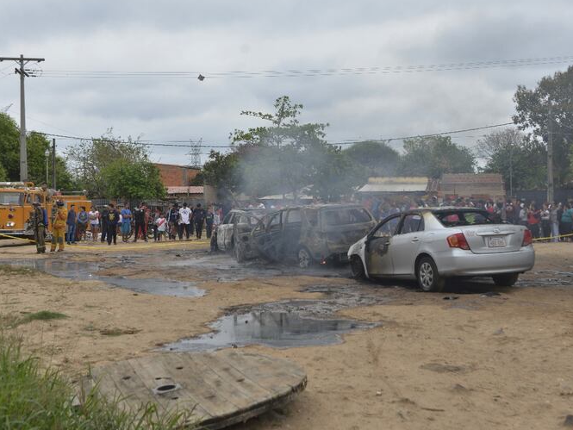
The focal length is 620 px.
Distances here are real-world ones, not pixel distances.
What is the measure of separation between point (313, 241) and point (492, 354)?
763cm

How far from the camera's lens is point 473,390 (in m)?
4.81

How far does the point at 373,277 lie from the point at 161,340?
214 inches

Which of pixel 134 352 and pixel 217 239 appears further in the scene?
pixel 217 239

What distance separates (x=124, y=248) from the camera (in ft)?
73.9

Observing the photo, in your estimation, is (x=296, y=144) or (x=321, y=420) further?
(x=296, y=144)

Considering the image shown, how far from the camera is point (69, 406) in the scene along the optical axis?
348cm

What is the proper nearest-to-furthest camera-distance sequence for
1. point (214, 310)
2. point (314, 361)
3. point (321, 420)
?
point (321, 420) → point (314, 361) → point (214, 310)

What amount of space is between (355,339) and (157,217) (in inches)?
853

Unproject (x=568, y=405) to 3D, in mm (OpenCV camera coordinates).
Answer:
(2040, 1379, 4461)

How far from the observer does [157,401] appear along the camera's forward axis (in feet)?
13.4

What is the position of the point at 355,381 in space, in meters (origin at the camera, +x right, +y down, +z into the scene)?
(0.57, 1.38, 5.11)

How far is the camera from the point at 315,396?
185 inches

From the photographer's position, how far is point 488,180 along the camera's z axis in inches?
1963

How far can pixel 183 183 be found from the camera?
232ft

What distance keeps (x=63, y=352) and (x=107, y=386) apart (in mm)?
2017

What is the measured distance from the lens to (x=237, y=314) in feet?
28.4

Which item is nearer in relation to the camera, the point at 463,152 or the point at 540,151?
the point at 540,151

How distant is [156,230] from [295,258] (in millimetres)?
13962

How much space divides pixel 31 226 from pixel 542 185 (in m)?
48.8

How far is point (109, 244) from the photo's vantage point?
82.5 feet

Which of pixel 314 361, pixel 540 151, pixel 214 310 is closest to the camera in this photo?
pixel 314 361

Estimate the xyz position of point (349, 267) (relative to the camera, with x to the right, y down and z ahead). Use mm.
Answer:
(1425, 1191, 13966)
